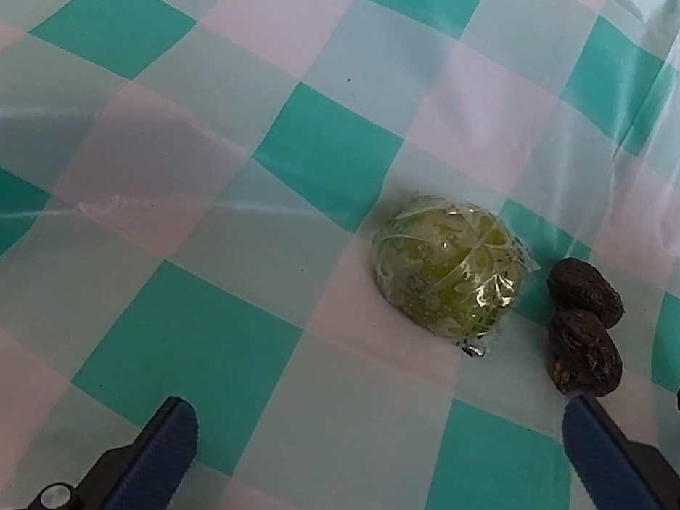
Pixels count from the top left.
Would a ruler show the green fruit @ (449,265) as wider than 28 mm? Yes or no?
yes
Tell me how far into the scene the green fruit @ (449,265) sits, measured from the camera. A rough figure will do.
6 in
